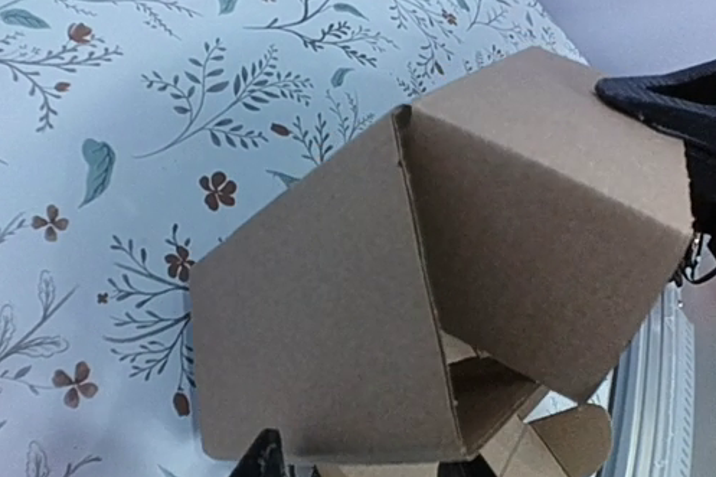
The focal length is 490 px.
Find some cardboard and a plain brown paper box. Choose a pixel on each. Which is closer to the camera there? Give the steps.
Cardboard: at (546, 456), depth ≈ 24.4 cm
Plain brown paper box: at (507, 215), depth ≈ 8.8 cm
Depths: 8.8 < 24.4
Answer: plain brown paper box
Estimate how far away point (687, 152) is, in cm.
11.6
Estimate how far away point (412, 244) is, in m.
0.086
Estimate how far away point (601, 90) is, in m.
0.125
